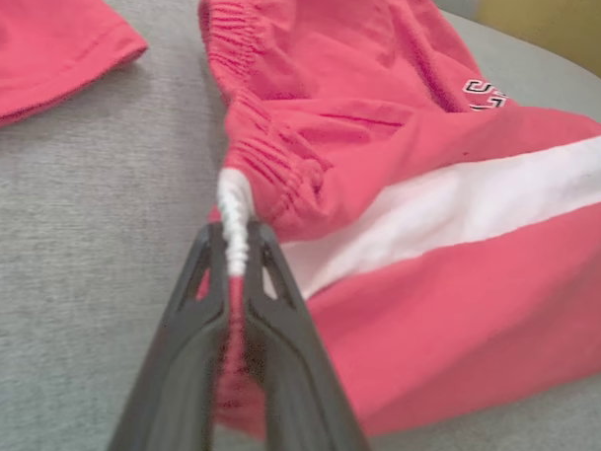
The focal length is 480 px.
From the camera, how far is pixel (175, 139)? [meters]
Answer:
0.185 m
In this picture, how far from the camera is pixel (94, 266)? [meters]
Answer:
0.142 m
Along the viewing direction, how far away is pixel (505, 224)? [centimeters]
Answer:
22.0 cm
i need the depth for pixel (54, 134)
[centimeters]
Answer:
15.6 cm
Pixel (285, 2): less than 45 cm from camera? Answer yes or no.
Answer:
yes
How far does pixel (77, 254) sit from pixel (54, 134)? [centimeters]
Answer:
4.6 cm
